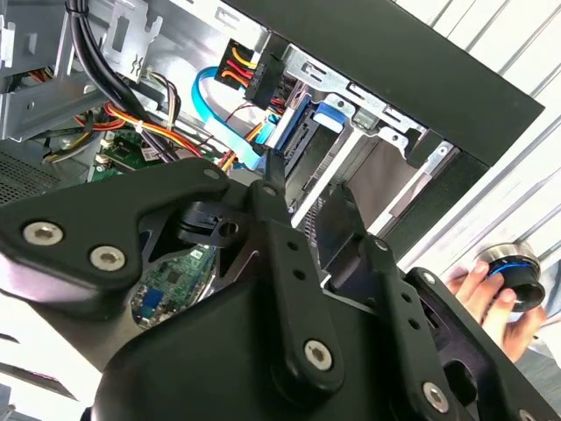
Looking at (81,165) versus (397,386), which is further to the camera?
(81,165)

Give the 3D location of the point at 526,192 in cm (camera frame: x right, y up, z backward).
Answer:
(26.4, 1.7, -36.7)

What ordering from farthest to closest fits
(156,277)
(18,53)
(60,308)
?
(156,277) > (18,53) > (60,308)

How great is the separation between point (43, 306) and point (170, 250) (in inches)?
1.50

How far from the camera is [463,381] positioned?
0.097 m

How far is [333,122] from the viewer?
18.5cm

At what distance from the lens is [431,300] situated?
0.111 m

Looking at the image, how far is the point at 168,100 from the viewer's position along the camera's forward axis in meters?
0.295

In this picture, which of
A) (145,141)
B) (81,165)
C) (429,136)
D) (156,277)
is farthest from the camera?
(156,277)

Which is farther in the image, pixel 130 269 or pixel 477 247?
pixel 477 247

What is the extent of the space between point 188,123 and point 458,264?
0.358 metres

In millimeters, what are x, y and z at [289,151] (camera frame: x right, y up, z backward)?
(6, 34, -208)

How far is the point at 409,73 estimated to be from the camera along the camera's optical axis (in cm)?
15.9

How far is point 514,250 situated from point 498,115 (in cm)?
29.4

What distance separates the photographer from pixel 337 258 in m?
0.127

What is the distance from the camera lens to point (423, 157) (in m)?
0.184

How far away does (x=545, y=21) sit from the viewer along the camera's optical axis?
0.294 metres

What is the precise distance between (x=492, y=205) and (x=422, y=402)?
37.8 cm

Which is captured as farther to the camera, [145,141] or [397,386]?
[145,141]

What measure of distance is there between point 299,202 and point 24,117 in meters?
0.189

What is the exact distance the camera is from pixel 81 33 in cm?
20.2

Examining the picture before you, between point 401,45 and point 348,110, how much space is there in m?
0.042

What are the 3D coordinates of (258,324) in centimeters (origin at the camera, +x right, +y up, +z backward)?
(-0.5, -2.4, -7.3)
